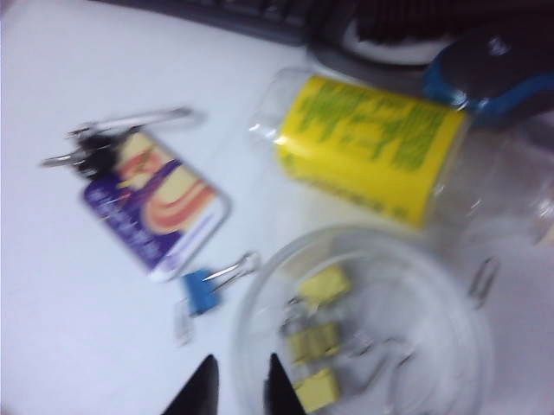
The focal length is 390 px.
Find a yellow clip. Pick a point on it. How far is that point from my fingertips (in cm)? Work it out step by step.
Where the fingertips would meet: pixel (245, 359), depth ≈ 9.6 cm
Yellow clip: pixel (322, 289), depth ≈ 22.2 cm
Forward = object depth − fingertip depth = 22.2 − 9.6 = 12.6 cm
Right of the fingertips ≈ 3.2 cm
Down from the fingertips ≈ 1.0 cm
Straight-line distance = √(forward² + right² + down²) = √(12.6² + 3.2² + 1.0²) = 13.0 cm
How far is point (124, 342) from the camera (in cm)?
25.5
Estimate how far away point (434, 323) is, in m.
0.207
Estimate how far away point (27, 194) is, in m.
0.328
